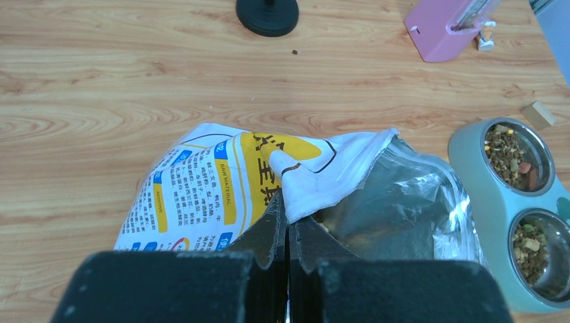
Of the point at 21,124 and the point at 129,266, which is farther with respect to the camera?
the point at 21,124

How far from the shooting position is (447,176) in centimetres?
17.2

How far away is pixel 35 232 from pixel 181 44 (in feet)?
1.043

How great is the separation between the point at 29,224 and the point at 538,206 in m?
0.681

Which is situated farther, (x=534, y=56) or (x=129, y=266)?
(x=534, y=56)

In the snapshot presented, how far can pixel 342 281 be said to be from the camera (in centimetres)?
3.4

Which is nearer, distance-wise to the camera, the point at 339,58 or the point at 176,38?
the point at 176,38

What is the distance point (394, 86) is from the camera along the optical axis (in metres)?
0.515

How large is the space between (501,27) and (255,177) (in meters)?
0.745

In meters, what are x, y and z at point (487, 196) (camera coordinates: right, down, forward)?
(0.301, 0.049, 0.439)

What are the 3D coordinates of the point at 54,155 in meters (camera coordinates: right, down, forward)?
(-0.299, -0.011, 0.364)

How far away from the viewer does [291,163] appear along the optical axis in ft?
0.480

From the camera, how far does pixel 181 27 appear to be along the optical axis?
46.3 cm

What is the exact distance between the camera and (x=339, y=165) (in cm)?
14.7

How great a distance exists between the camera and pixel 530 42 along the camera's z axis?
0.638 m

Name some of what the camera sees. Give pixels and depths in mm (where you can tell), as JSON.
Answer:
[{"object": "double bowl", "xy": [487, 202], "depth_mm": 439}, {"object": "bag", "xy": [195, 195]}]

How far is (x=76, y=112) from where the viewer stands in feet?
1.270

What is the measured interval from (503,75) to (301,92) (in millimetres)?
439
